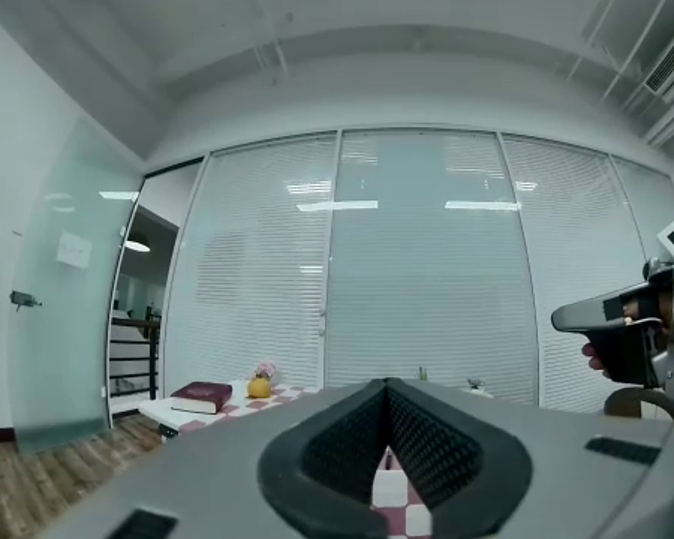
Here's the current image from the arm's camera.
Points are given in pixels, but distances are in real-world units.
Can you measure the spot at pixel (511, 125) to the spot at pixel (504, 217)? Reply in plain English.
Answer: Taking depth into account, the spot at pixel (511, 125) and the spot at pixel (504, 217) are 772 mm apart.
Can you measure the spot at pixel (495, 95) to the spot at pixel (198, 156)? Reply in plain English.
Answer: Taking depth into account, the spot at pixel (495, 95) and the spot at pixel (198, 156) are 2362 mm apart.
Can you measure the spot at pixel (393, 102) to the spot at pixel (471, 318)? Reply in plain English.
Answer: Taking depth into account, the spot at pixel (393, 102) and the spot at pixel (471, 318) are 1496 mm apart.
What's the depth of the spot at pixel (393, 102) in this frame? Reply in plain English.
Answer: The spot at pixel (393, 102) sits 1327 mm from the camera.
Which of the spot at pixel (495, 95) and the spot at pixel (504, 217) is at the greater distance from the camera? Reply in plain English.
Answer: From the camera's viewpoint, the farther of the spot at pixel (495, 95) and the spot at pixel (504, 217) is the spot at pixel (495, 95).
